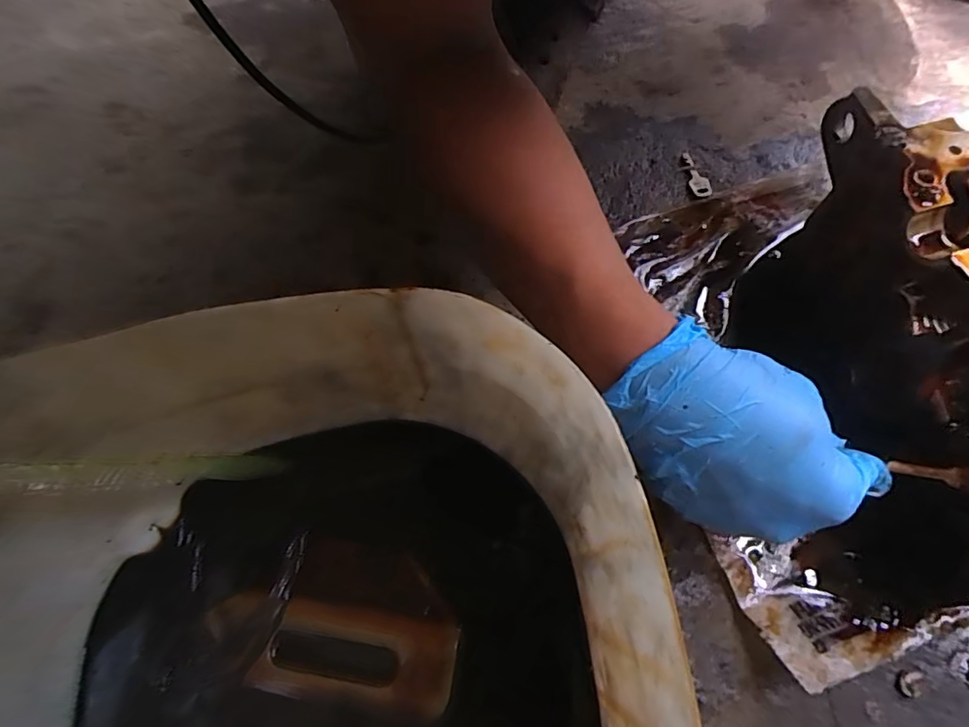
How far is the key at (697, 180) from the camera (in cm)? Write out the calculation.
Endpoints: (685, 152), (703, 199)
True span ≈ 4.1 cm
Span in the image = √((703 − 685)² + (199 − 152)²) = 50 px
Focal length ≈ 500 px
Distance = focal length × true span / span in the image = 500 × 4.1 / 50 = 41.0 cm
